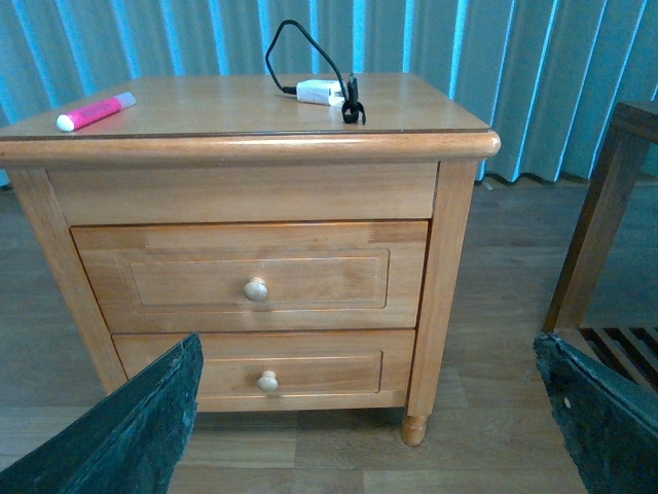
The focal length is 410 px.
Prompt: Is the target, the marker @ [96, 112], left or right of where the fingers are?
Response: Left.

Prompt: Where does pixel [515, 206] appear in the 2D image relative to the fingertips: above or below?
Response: Above.

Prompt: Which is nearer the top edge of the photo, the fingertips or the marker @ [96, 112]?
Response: The marker @ [96, 112].

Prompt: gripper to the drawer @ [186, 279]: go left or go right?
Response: Left.

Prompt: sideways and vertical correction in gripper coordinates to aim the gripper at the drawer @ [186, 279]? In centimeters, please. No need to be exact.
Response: Left: 17 centimeters, down: 18 centimeters.

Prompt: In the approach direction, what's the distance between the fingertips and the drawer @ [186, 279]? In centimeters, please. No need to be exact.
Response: 30 centimeters.

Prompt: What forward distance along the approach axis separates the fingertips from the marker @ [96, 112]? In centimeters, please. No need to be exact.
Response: 36 centimeters.

